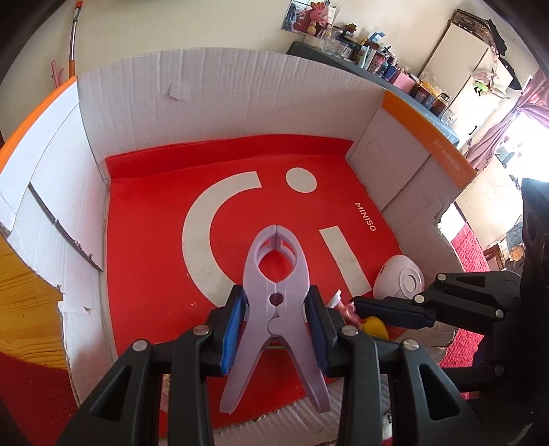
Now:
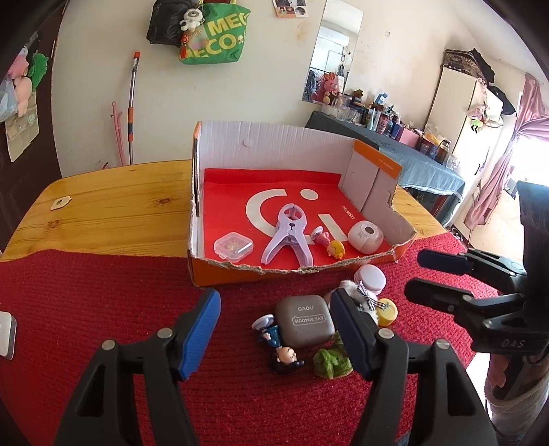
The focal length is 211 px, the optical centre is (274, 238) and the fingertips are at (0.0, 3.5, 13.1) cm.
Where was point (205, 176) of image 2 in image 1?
[109, 172]
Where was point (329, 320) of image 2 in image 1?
out of view
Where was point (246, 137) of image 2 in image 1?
[175, 82]
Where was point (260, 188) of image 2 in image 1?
[213, 176]
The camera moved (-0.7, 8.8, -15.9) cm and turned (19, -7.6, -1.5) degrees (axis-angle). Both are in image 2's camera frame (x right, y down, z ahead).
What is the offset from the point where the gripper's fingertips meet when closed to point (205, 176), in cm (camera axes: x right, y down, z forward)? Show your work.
Same point in image 1: (109, 172)
Lens distortion: too large to triangulate
Depth ≈ 32.0 cm
Right of the camera ≈ -11.2 cm
Down from the camera ≈ -10.0 cm
Offset = (right, down, depth) - fingertips = (-11.2, -10.0, 32.0) - (0.0, 3.5, 13.1) = (-11.2, -13.5, 18.9) cm
Would the fingertips close on that exact spot? no
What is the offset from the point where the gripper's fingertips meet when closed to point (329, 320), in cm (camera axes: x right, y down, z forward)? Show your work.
Same point in image 1: out of view, so can't triangulate
Depth ≈ 17.1 cm
Right of the camera ≈ 4.8 cm
Down from the camera ≈ 7.3 cm
Offset = (right, down, depth) - fingertips = (4.8, 7.3, 17.1) - (0.0, 3.5, 13.1) = (4.8, 3.8, 4.0) cm
Would the fingertips close on that exact spot? no
